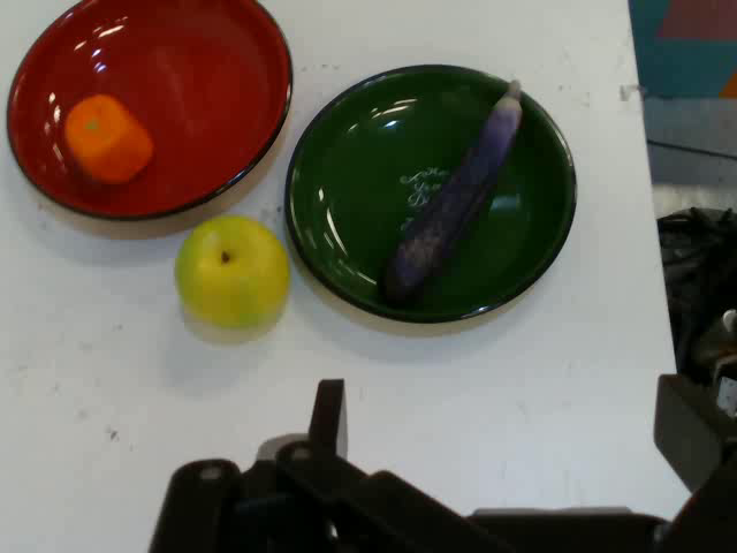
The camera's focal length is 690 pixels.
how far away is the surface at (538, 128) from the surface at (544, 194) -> My estimate is 0.053 m.
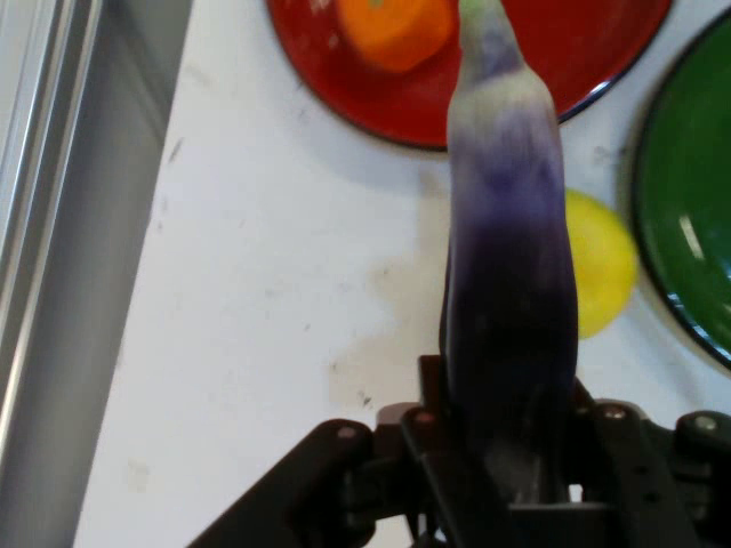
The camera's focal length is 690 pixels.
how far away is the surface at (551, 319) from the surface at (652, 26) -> My estimate is 0.276 m.
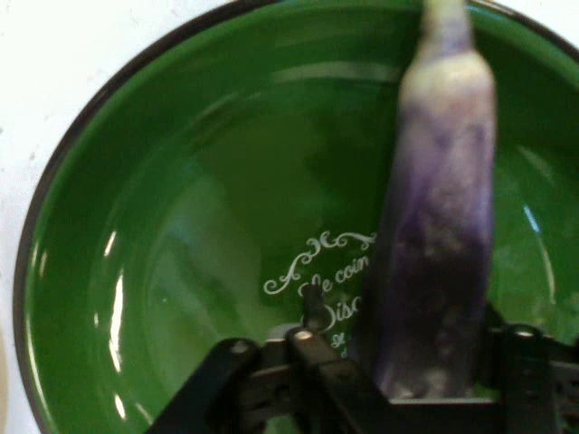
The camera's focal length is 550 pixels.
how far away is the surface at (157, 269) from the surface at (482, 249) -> My estimate is 0.118 m.
